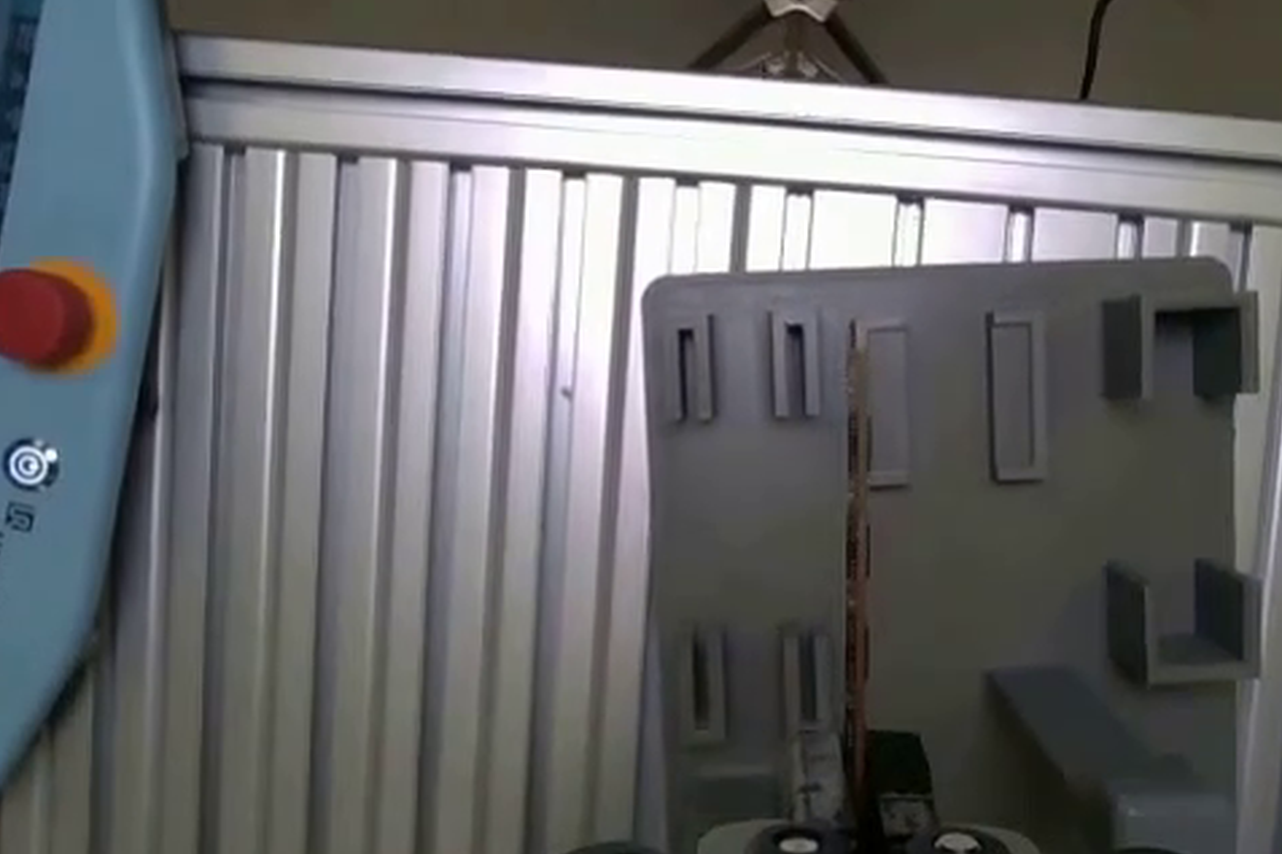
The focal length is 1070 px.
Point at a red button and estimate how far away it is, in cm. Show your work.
Location: (28, 313)
Edges: (33, 270), (33, 365)
Apparent size = 365 - 270 = 95 px
Actual size ≈ 2.9 cm
Depth = focal length × actual size / apparent size = 1070 × 2.9 / 95 = 32.7 cm
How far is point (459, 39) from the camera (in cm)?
115.5
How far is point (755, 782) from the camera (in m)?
0.377
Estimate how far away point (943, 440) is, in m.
0.371
